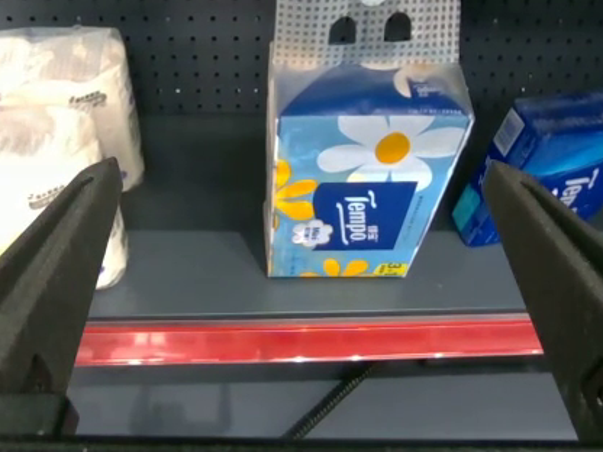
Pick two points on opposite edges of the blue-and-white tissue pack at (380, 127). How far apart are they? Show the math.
Physical span ≈ 13.8 cm
Edges: (268, 127), (470, 127)
Span in the image = 470 - 268 = 202 px
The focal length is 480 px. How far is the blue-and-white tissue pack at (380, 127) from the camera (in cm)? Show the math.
Distance from the camera = focal length × physical span / span in the image = 480 × 13.8 / 202 = 32.8 cm
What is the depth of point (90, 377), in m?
0.796
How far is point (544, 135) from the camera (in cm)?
38.0
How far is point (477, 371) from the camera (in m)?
0.811
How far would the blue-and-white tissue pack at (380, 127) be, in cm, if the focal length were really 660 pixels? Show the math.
Distance from the camera = focal length × physical span / span in the image = 660 × 13.8 / 202 = 45.1 cm
